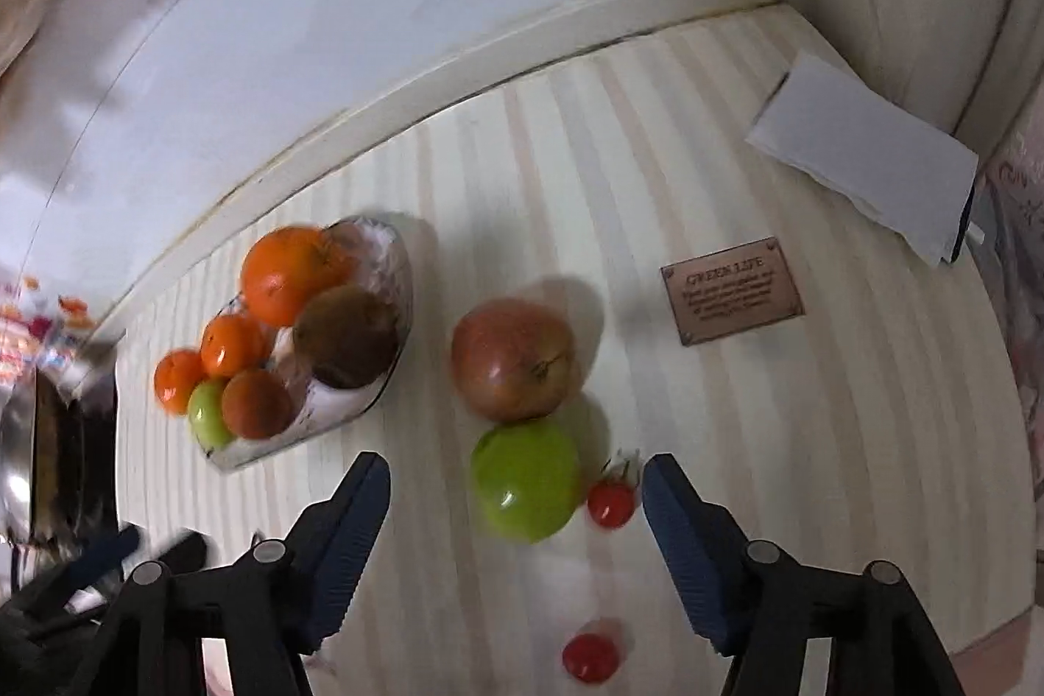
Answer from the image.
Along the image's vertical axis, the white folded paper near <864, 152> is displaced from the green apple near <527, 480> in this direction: up.
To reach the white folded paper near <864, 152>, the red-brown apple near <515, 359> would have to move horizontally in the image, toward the right.
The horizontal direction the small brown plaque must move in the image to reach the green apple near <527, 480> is left.
